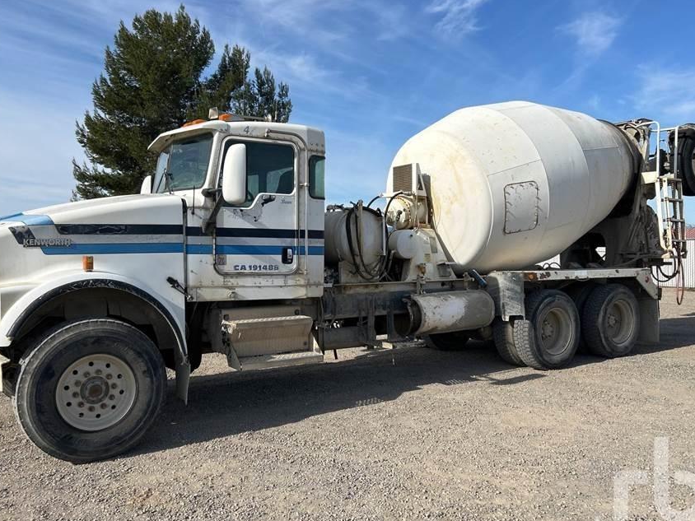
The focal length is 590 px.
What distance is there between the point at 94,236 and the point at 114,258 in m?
0.26

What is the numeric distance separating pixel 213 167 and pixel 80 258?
1.54 metres

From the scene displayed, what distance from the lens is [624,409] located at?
6233 mm

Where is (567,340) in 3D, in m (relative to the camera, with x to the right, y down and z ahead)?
(3.26, 1.18, 8.84)

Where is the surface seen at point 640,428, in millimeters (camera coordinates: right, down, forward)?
(2719, 1562, 5564)

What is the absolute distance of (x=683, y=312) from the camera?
623 inches

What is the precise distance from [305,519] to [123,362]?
7.47ft

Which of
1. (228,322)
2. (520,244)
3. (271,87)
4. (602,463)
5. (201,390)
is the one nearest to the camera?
(602,463)

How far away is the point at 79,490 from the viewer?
4.20 m

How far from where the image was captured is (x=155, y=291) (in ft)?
17.9

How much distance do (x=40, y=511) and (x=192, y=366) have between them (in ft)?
8.96

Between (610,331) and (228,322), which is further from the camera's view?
(610,331)

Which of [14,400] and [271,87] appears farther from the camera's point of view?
[271,87]

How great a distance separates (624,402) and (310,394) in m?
3.49

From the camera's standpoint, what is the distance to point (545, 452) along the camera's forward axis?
4.92m

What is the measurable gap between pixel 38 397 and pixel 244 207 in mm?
2554

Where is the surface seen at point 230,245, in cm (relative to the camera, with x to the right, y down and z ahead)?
(-119, -15, 594)

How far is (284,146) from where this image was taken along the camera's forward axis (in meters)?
6.29

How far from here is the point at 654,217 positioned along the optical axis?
10120 millimetres

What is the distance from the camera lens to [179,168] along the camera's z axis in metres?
6.25

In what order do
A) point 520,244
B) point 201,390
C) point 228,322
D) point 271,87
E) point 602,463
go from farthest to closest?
point 271,87 > point 520,244 > point 201,390 > point 228,322 > point 602,463

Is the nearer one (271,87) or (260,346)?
(260,346)

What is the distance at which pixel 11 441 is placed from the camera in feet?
17.1
